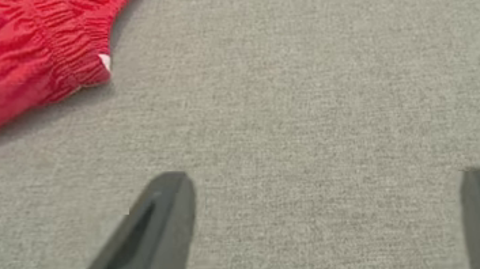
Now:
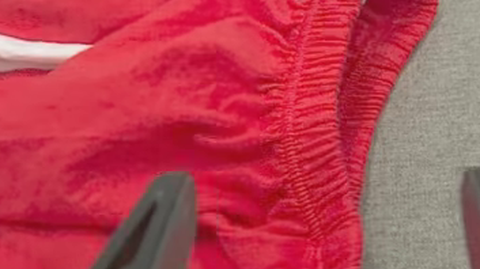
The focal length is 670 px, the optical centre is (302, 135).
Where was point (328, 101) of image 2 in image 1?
moved
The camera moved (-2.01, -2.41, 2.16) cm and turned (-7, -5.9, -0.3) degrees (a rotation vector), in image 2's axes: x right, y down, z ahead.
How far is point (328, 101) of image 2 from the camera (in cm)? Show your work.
In image 1: it moved, so can't triangulate
Depth ≈ 20.7 cm
